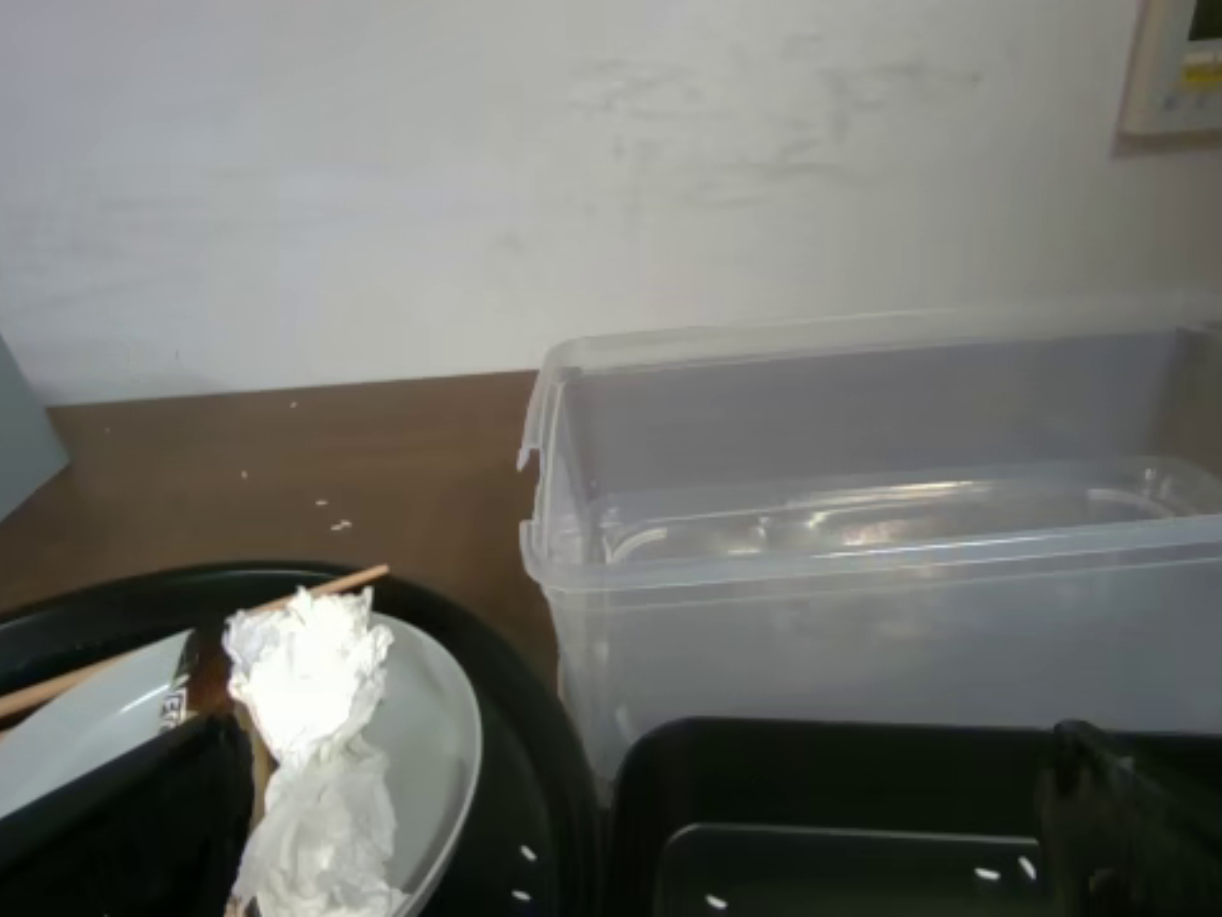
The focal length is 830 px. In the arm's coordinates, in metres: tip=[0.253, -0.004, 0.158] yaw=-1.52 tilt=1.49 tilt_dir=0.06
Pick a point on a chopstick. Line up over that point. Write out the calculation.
Chopstick: pixel (31, 696)
Going straight down, the gripper lands: below the picture
Error right in the picture ≈ -0.264 m
Error up in the picture ≈ 0.176 m
Picture right, in the arm's axes = (cos(yaw), sin(yaw)) = (cos(-1.52), sin(-1.52)) = (0.051, -0.999)
Picture up, in the arm's axes = (-sin(yaw), cos(yaw)) = (0.999, 0.051)
Move = error right × picture right + error up × picture up = -0.264 × (0.051, -0.999) + 0.176 × (0.999, 0.051) = (0.162, 0.273) m
Target = tip + move = (0.253, -0.004) + (0.162, 0.273) = (0.415, 0.269) m
Distance to move = √(0.162² + 0.273²) = 0.317 m
Lined up before the move (within 0.02 m)? 0.317 ≥ 0.02, so no
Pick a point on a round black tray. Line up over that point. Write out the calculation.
Round black tray: pixel (525, 867)
Going straight down, the gripper lands: below the picture
Error right in the picture ≈ -0.052 m
Error up in the picture ≈ 0.101 m
Picture right, in the arm's axes = (cos(yaw), sin(yaw)) = (cos(-1.52), sin(-1.52)) = (0.051, -0.999)
Picture up, in the arm's axes = (-sin(yaw), cos(yaw)) = (0.999, 0.051)
Move = error right × picture right + error up × picture up = -0.052 × (0.051, -0.999) + 0.101 × (0.999, 0.051) = (0.098, 0.057) m
Target = tip + move = (0.253, -0.004) + (0.098, 0.057) = (0.351, 0.053) m
Distance to move = √(0.098² + 0.057²) = 0.113 m
Lined up before the move (within 0.02 m)? 0.113 ≥ 0.02, so no
